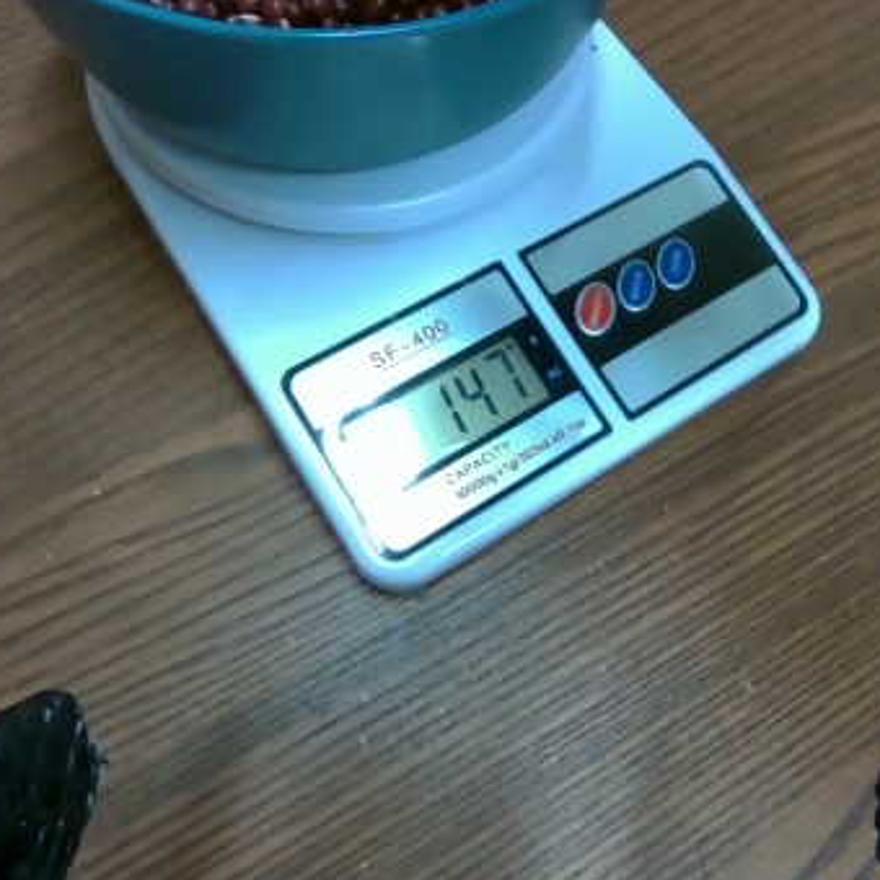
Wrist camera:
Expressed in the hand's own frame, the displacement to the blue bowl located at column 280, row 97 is 2 inches to the left, 2 inches up and 4 inches forward.
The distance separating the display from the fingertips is 5 inches.
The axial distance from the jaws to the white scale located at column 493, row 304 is 6 inches.
